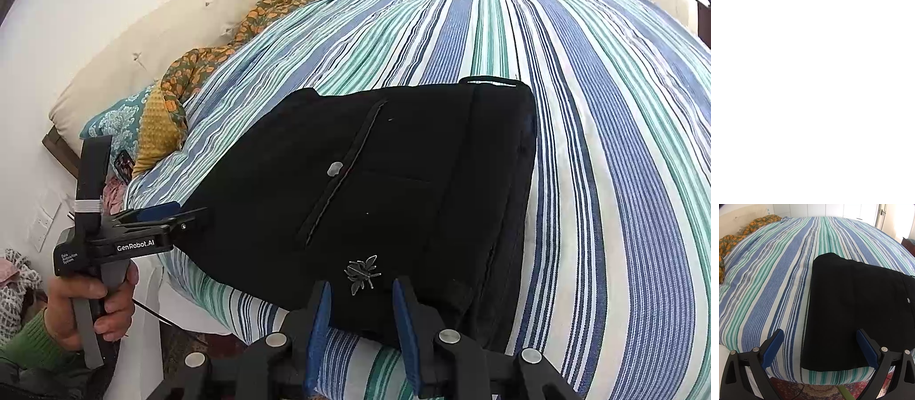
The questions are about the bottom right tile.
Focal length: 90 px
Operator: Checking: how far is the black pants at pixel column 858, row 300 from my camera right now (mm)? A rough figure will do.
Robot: 131
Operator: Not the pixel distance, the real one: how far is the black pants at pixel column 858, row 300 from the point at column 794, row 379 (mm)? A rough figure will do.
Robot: 182
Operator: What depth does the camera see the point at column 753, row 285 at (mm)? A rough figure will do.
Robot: 241
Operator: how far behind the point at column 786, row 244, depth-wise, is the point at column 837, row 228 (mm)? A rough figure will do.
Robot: 164
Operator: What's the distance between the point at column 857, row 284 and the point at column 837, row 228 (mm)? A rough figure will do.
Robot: 656
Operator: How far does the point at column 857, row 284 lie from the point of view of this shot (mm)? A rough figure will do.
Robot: 145
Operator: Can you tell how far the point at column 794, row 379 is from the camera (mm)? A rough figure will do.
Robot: 125
